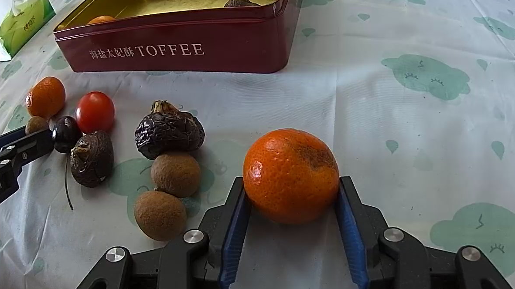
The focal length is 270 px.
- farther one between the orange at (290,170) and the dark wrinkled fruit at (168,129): dark wrinkled fruit
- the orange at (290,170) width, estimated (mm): 38
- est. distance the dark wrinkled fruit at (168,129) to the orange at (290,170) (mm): 63
